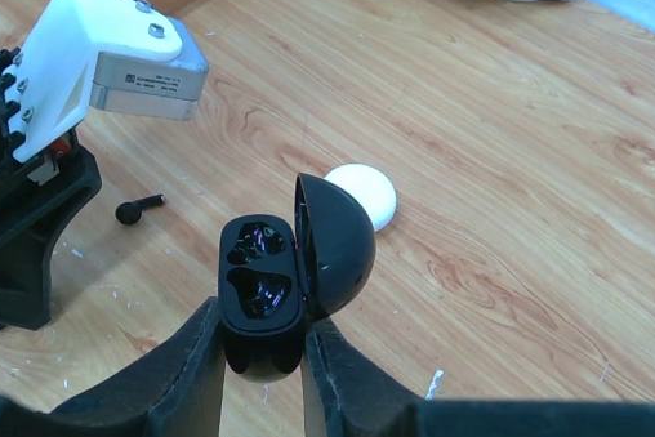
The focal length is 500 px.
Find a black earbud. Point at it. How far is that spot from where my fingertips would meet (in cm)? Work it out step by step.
Where the fingertips would meet: at (264, 312), depth ≈ 14.9 cm
Black earbud: at (128, 214), depth ≈ 30.6 cm
Forward = object depth - fingertip depth = 30.6 - 14.9 = 15.7 cm
Right of the fingertips ≈ -9.0 cm
Down from the fingertips ≈ -3.9 cm
Distance = sqrt(forward^2 + right^2 + down^2) = sqrt(15.7^2 + (-9.0)^2 + (-3.9)^2) = 18.5 cm
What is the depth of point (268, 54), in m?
0.40
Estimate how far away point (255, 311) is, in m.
0.12
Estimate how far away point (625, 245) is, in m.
0.33
